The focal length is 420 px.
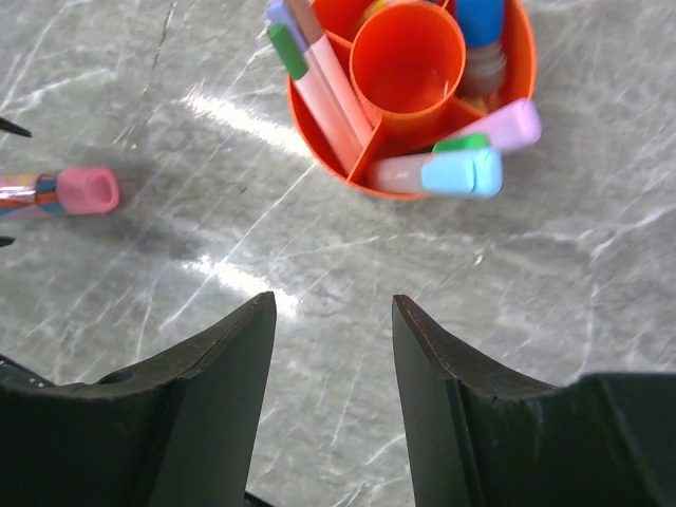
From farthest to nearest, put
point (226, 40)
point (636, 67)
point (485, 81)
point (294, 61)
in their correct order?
point (226, 40) → point (636, 67) → point (485, 81) → point (294, 61)

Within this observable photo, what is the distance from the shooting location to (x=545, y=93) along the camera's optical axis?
32.3cm

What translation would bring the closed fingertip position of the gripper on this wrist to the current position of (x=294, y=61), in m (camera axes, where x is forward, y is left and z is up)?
(0.095, 0.025, 0.130)

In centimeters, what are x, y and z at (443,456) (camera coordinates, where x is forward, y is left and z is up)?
(6.9, -1.6, -3.4)

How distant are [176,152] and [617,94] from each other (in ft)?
1.216

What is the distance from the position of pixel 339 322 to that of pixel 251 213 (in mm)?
124

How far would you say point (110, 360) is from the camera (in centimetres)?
40.4

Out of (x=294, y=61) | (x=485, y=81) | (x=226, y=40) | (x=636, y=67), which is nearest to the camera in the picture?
(x=294, y=61)

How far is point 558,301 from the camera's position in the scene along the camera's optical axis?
1.072ft

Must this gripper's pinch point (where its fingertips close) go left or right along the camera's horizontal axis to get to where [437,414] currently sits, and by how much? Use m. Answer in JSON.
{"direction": "right", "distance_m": 0.022}

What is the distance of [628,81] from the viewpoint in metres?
0.312

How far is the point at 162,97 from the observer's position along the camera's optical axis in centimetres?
38.3

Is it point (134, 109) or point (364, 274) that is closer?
point (364, 274)

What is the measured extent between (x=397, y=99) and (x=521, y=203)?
12.7cm

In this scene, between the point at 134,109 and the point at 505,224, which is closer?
the point at 505,224

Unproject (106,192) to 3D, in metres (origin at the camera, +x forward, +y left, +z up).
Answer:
(0.371, 0.216, 0.053)

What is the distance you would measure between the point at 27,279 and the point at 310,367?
12.05 inches

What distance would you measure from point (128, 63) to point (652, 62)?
44.4 cm

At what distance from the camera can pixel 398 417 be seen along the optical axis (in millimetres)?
354

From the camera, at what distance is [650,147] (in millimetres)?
311

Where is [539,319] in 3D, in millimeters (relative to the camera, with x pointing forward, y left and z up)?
(330, -154, -54)

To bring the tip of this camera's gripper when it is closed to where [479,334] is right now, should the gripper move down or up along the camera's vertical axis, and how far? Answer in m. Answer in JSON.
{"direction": "down", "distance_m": 0.049}

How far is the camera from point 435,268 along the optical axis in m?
0.343

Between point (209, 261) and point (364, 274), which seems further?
point (209, 261)

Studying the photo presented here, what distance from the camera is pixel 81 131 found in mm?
400

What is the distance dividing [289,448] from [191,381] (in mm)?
339

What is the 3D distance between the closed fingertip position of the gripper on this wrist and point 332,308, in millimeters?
214
